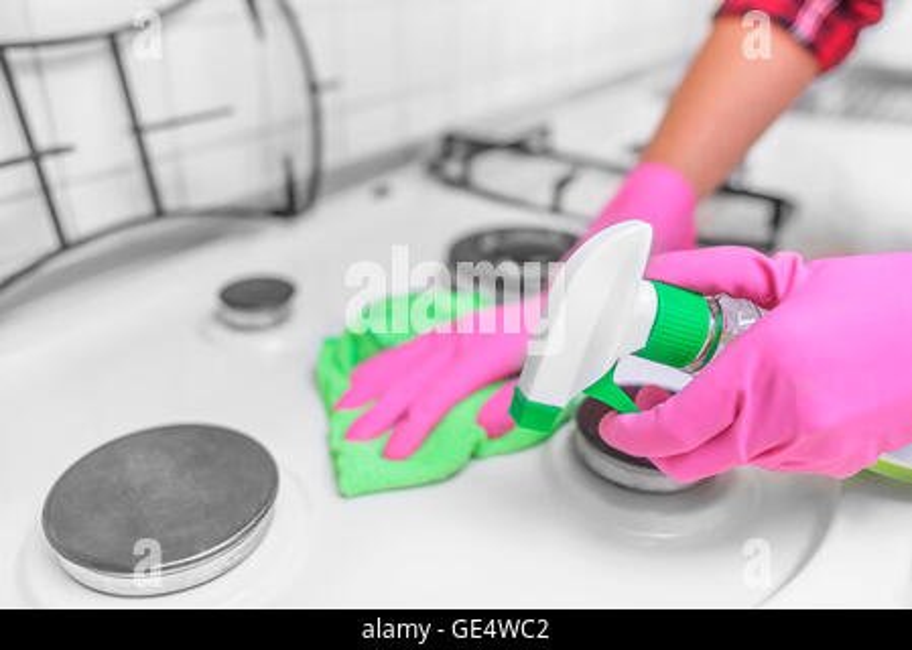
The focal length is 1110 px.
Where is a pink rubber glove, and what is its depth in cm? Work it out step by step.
Location: (494, 350)
Endpoints: (352, 439), (689, 187)
Apparent size = √((689 − 352)² + (439 − 187)²) = 421 px
Actual size ≈ 20.9 cm
Distance from the camera = focal length × actual size ÷ apparent size = 1110 × 20.9 ÷ 421 = 55.1 cm
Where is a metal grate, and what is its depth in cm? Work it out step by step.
Location: (571, 171)
Endpoints: (437, 151), (787, 220)
Apparent size = √((787 − 437)² + (220 − 151)²) = 357 px
Actual size ≈ 27.3 cm
Distance from the camera = focal length × actual size ÷ apparent size = 1110 × 27.3 ÷ 357 = 84.9 cm
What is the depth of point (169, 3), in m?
0.633
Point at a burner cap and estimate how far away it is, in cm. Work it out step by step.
Location: (161, 508)
Endpoints: (49, 541), (277, 476)
Apparent size = √((277 − 49)² + (541 − 476)²) = 237 px
Actual size ≈ 9.8 cm
Distance from the camera = focal length × actual size ÷ apparent size = 1110 × 9.8 ÷ 237 = 45.9 cm
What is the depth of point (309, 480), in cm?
51.4
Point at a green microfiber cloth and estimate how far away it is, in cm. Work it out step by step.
Location: (447, 431)
Endpoints: (368, 305), (433, 482)
Apparent size = √((433 − 368)² + (482 − 305)²) = 189 px
Actual size ≈ 8.9 cm
Distance from the camera = focal length × actual size ÷ apparent size = 1110 × 8.9 ÷ 189 = 52.3 cm
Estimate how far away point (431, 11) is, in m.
0.838
